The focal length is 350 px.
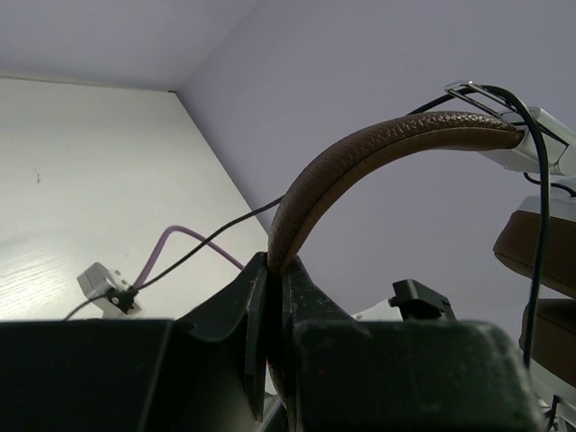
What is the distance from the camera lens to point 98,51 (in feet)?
2.160

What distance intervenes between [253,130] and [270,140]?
2.12 inches

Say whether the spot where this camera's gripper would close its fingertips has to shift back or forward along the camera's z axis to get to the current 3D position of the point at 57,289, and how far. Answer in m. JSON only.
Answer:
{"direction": "forward", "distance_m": 0.317}

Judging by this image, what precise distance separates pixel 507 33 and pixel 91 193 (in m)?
0.787

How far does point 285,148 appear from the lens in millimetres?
861

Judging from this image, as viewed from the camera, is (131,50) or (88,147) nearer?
(88,147)

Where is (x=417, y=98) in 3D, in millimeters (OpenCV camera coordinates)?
(260, -252, 720)

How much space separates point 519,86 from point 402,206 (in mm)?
311

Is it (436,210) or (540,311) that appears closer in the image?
(540,311)

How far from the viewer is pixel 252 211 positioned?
0.869 metres

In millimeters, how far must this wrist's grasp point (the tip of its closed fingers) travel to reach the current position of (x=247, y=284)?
46

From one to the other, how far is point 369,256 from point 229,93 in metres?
0.533

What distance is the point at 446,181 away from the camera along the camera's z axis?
73.7 cm

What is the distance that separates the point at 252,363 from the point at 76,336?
51mm

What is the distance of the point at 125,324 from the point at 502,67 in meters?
0.799

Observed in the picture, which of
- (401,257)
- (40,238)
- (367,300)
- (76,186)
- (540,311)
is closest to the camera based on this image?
(540,311)

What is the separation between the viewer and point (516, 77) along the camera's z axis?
2.118 ft

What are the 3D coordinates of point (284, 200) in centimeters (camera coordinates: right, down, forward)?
(-0.2, -0.7, 12.5)

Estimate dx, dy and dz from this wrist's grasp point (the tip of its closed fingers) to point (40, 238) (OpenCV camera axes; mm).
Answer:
(-341, 9, 334)

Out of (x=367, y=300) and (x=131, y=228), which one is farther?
(x=367, y=300)

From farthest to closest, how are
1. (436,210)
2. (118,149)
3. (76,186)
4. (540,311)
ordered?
(436,210) > (118,149) > (76,186) > (540,311)

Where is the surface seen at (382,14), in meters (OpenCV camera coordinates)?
(0.188, -0.419, 0.709)

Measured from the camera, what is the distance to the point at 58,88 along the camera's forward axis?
2.091ft

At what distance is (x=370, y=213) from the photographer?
0.818 metres

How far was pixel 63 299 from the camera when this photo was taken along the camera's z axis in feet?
1.529

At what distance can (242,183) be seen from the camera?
3.049ft

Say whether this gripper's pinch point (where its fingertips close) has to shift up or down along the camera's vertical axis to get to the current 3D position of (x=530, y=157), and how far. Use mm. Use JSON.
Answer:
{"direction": "up", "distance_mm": 39}
